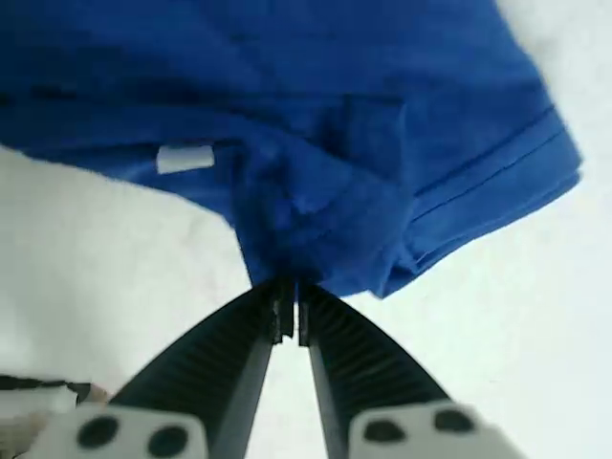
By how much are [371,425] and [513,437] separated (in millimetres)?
210

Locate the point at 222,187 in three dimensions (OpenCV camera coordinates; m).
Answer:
(-0.034, -0.015, 0.157)

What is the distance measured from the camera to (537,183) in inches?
5.62

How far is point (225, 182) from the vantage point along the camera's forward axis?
0.512 feet

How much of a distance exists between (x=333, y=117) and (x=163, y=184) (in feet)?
0.220

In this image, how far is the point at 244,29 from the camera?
137 millimetres

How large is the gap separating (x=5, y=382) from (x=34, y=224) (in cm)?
12.1

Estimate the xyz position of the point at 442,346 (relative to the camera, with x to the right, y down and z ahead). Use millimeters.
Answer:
(62, 57, 213)

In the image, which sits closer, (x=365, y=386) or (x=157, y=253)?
(x=365, y=386)

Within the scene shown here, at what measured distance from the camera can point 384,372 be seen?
9.2 cm

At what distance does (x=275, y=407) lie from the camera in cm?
24.5

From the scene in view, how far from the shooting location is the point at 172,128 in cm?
14.7

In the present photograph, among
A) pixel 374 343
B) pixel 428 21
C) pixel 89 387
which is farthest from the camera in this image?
pixel 89 387

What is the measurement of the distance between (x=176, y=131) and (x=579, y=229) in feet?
0.527

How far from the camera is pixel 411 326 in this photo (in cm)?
20.8

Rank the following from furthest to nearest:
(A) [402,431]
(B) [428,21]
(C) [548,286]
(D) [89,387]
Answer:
(D) [89,387]
(C) [548,286]
(B) [428,21]
(A) [402,431]

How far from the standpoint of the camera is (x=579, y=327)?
20.0cm

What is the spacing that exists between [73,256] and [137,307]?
3.8 cm

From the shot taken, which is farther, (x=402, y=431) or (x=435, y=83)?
(x=435, y=83)

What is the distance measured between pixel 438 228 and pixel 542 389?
13.0cm

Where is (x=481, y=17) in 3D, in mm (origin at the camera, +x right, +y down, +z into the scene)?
(50, -64, 131)

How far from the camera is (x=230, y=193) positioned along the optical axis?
0.157 meters

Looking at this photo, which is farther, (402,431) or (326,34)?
(326,34)
